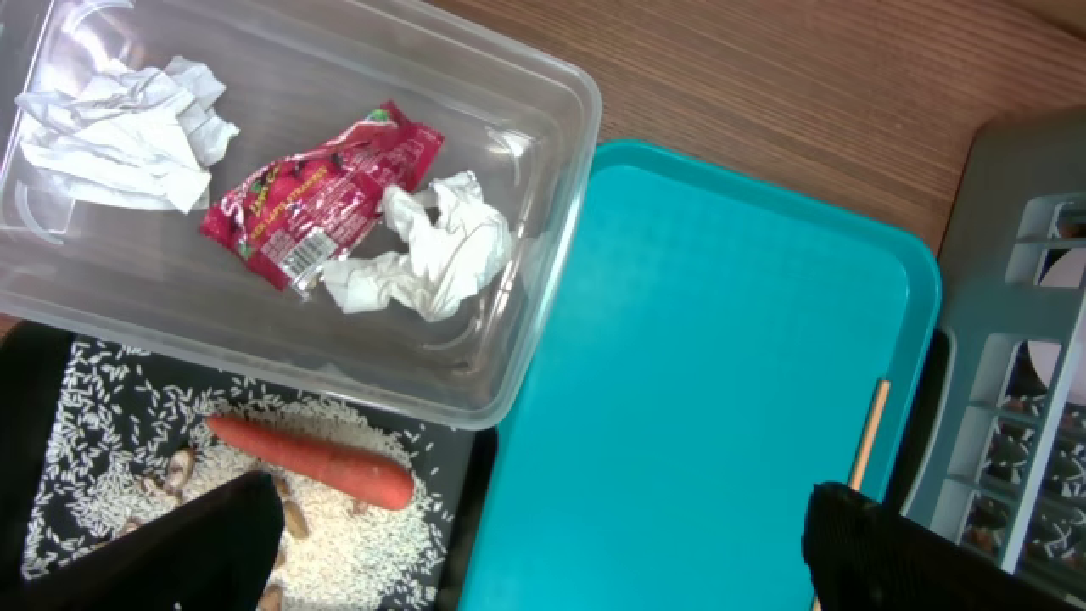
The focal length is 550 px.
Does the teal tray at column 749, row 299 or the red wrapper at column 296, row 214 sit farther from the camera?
the teal tray
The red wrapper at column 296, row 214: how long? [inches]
about 4.8in
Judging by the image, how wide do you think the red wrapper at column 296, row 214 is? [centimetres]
about 5.8cm
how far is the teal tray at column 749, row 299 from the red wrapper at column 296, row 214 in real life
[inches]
about 12.2in
